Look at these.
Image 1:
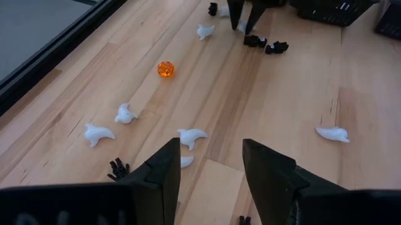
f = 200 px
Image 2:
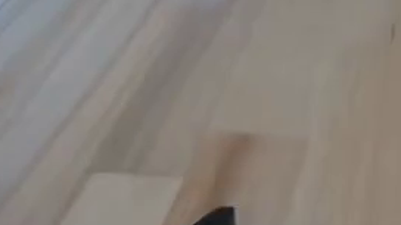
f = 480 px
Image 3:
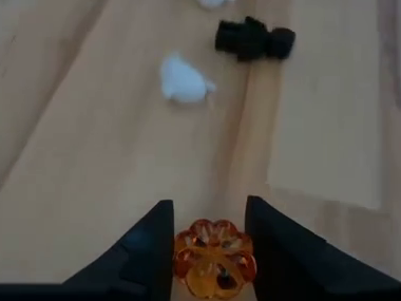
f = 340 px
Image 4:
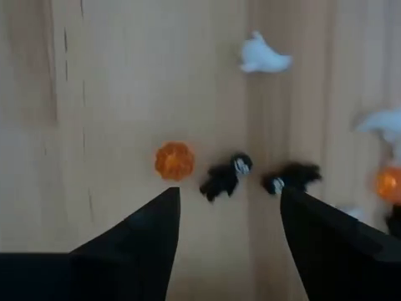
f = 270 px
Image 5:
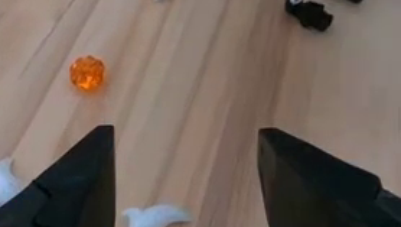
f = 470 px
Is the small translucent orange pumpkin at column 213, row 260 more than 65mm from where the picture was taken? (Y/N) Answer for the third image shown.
Y
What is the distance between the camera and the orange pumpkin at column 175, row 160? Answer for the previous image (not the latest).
157mm
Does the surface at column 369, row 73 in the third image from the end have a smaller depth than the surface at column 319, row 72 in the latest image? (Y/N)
Y
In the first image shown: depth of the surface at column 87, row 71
286mm
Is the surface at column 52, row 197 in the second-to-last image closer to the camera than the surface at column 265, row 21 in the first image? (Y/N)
Y
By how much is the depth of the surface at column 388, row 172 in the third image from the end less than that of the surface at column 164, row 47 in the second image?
127mm
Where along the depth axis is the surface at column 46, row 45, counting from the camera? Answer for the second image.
298mm
